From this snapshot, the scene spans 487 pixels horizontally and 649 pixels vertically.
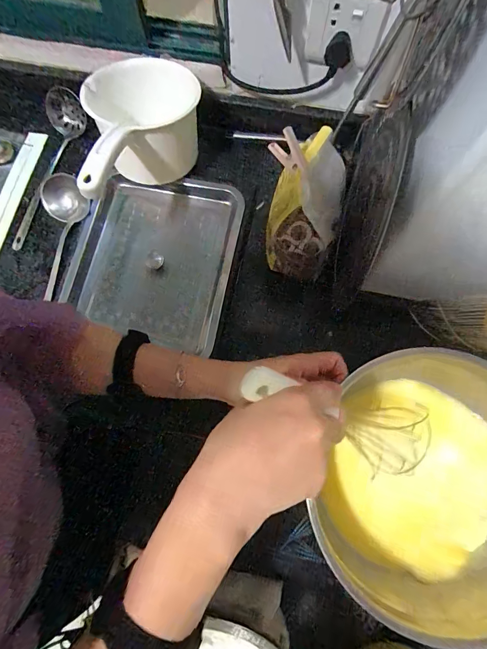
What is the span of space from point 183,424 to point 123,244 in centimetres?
34.0

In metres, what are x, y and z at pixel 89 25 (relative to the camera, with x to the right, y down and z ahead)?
(-0.234, -0.455, 0.524)

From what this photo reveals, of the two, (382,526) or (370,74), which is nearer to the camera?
(382,526)

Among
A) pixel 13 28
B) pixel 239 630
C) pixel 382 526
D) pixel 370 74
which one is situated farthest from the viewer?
pixel 13 28

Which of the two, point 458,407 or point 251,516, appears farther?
point 458,407

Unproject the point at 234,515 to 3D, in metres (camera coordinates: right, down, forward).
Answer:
(-0.006, 0.115, 0.207)

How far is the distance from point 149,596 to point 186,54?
67.2cm

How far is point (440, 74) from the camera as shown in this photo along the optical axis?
338 millimetres

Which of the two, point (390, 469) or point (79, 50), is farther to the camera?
point (79, 50)

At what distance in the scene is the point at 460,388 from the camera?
0.395 metres

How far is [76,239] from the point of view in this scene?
54.6 centimetres

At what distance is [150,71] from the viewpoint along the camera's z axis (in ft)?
1.678

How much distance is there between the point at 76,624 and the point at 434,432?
38.3 centimetres

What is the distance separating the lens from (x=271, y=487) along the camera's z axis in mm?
214

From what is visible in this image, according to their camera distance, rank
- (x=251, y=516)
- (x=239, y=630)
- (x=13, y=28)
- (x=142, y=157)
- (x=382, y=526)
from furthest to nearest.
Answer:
(x=13, y=28), (x=142, y=157), (x=382, y=526), (x=239, y=630), (x=251, y=516)

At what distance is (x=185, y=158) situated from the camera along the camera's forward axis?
521mm

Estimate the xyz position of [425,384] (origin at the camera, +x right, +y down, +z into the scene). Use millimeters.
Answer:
(218, 72, 412)

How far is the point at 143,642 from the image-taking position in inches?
8.89

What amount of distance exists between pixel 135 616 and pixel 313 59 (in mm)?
616

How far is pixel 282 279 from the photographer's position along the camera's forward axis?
1.739 ft

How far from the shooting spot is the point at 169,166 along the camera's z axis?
1.675ft

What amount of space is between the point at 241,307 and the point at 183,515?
0.364 meters

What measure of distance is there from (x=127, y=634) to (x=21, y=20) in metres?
0.796
